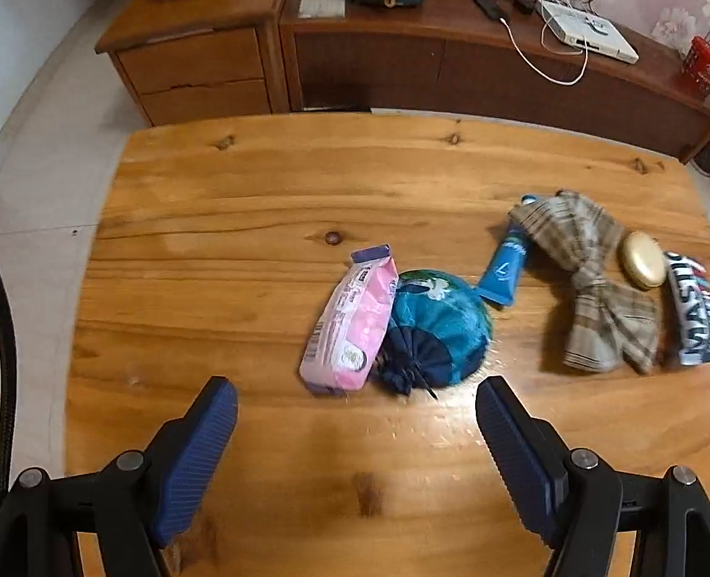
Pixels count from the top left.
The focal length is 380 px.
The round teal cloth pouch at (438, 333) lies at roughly 21.4 centimetres from the camera.
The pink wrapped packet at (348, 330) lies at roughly 21.1 centimetres from the camera.
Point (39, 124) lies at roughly 123.5 centimetres from the camera.
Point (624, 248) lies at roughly 26.2 centimetres from the camera.
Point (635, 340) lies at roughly 23.2 centimetres from the camera.
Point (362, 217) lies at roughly 26.8 centimetres from the camera.
